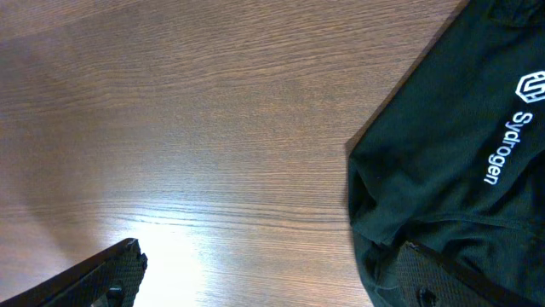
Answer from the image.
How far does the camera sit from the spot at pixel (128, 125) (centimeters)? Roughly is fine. It's 35 cm away.
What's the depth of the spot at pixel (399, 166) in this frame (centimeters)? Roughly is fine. Its depth is about 25 cm.
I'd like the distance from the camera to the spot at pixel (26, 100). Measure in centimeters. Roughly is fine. It's about 40 cm away.
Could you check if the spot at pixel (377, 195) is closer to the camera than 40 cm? yes
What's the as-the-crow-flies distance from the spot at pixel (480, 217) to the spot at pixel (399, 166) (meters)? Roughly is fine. Roughly 0.08 m.
